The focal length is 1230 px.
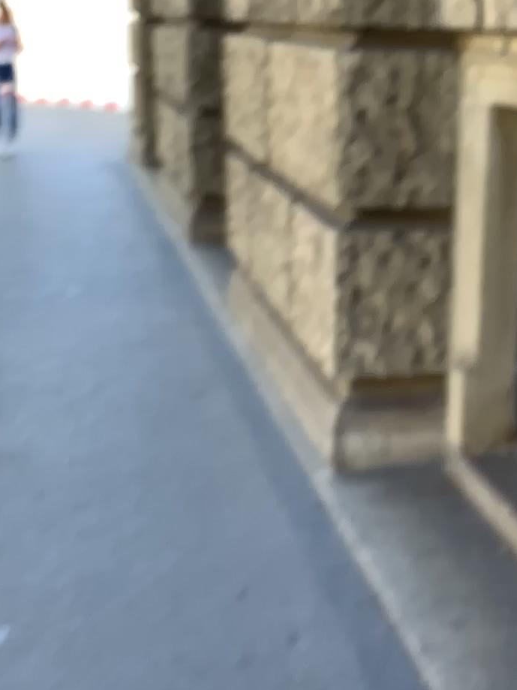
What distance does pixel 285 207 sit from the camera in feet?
13.7

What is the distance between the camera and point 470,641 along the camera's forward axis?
8.79 ft

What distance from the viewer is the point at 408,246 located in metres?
3.55

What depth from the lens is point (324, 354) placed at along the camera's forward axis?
374 cm

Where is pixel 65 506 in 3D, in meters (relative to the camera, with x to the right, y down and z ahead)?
(-0.55, 0.46, 3.58)

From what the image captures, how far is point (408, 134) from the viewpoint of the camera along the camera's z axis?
3452mm

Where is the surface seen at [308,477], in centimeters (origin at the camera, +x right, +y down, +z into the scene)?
(15, 40, 372)

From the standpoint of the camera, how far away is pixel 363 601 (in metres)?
2.93

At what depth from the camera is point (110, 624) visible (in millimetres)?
2877

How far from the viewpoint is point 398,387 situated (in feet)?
12.0

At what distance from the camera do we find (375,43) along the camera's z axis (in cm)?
336
